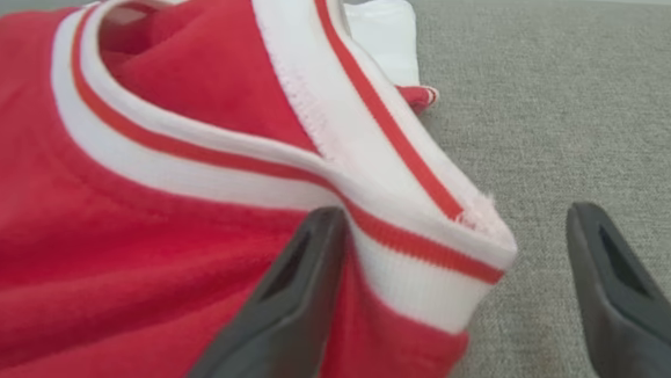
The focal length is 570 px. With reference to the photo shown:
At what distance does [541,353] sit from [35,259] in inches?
4.79

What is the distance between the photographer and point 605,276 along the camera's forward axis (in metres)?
0.083

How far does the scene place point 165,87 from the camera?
0.145 meters

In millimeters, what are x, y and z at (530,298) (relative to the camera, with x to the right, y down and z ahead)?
(55, 32, 157)

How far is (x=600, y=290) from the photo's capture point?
0.082 m

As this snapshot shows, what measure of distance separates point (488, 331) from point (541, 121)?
0.327 feet

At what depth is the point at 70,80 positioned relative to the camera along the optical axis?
0.481ft

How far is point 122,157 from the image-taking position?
0.454ft

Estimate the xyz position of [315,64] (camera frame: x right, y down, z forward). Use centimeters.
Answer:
(-0.4, -2.7, 12.9)

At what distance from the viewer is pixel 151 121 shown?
0.135 metres

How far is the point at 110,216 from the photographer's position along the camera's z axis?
0.454 feet

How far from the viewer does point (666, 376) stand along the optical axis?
2.64 inches

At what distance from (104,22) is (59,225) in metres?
0.050

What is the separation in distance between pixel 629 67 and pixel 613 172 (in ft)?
0.277

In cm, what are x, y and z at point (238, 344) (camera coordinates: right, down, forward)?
(-1.2, 2.1, 8.2)

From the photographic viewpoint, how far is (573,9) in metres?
0.297
